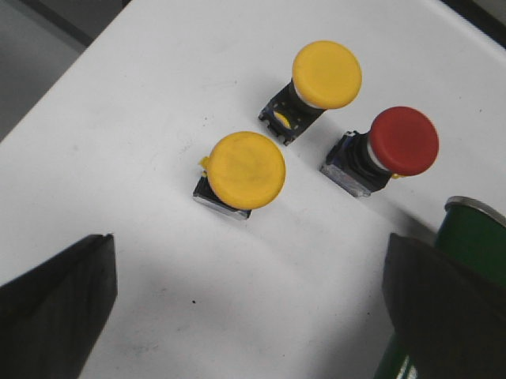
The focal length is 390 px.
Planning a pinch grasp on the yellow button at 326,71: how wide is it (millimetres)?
approx. 37 millimetres
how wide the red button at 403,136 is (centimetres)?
approx. 3.7 centimetres
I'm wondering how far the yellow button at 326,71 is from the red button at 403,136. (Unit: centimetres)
approx. 5.3 centimetres
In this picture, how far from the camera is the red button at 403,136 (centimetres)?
approx. 20.4 centimetres
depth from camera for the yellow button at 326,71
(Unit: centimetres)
approx. 20.3 centimetres
